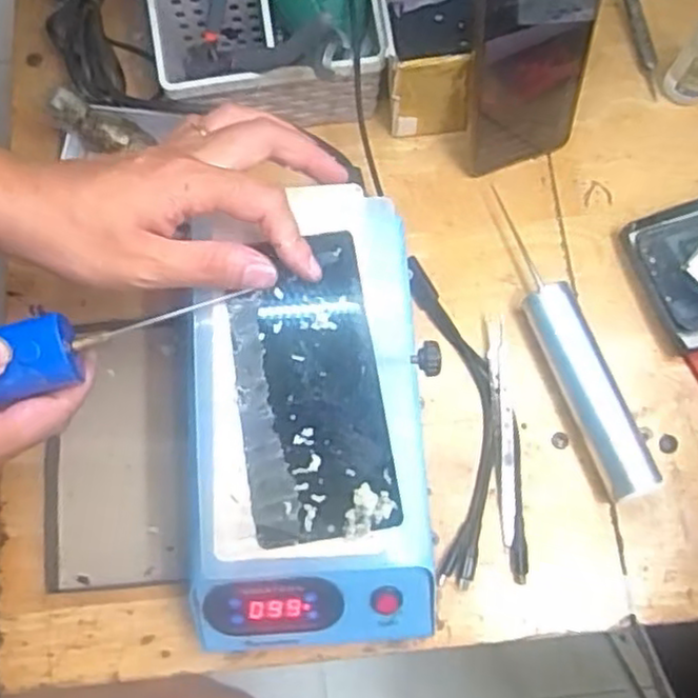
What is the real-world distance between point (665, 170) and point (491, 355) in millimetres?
189

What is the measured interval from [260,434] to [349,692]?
0.844 metres

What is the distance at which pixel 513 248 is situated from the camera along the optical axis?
0.518 m

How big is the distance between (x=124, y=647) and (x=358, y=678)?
694 millimetres

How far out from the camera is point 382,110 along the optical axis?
55.1cm

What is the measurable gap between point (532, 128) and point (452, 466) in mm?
252

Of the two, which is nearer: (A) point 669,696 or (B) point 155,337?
(B) point 155,337

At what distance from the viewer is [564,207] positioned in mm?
525

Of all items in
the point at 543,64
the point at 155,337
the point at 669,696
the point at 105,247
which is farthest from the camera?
the point at 669,696

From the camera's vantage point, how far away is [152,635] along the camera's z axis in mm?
458

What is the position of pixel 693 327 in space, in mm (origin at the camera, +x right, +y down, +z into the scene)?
(226, -14, 481)

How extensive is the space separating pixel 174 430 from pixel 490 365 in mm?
214

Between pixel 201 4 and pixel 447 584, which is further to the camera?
pixel 201 4

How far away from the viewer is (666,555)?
1.504 ft

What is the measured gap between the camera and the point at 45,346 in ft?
1.129

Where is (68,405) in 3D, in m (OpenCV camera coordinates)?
(-0.136, 0.028, 0.358)

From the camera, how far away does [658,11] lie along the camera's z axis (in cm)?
56.1

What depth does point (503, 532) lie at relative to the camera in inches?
18.30

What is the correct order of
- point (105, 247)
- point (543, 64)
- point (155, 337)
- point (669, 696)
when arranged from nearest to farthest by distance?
point (105, 247)
point (543, 64)
point (155, 337)
point (669, 696)

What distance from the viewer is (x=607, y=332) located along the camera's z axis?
501 millimetres

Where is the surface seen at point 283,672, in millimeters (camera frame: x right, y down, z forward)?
(-95, 472, 1075)

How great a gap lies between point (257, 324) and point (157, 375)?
0.514 feet

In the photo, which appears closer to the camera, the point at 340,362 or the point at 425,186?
the point at 340,362
